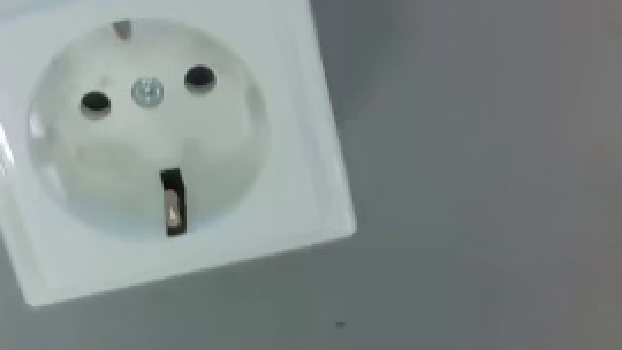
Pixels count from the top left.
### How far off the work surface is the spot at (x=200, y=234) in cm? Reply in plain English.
Its height is 5.1 cm.

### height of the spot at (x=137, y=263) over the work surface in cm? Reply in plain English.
Its height is 5.0 cm.

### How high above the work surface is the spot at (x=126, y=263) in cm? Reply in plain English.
Its height is 5.0 cm.

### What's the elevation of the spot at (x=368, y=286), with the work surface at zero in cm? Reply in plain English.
It's 0.0 cm up.

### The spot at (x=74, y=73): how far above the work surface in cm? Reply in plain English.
Its height is 4.0 cm.

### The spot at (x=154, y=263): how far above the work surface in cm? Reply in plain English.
It's 5.0 cm up.

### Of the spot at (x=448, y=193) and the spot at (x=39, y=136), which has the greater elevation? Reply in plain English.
The spot at (x=39, y=136) is higher.

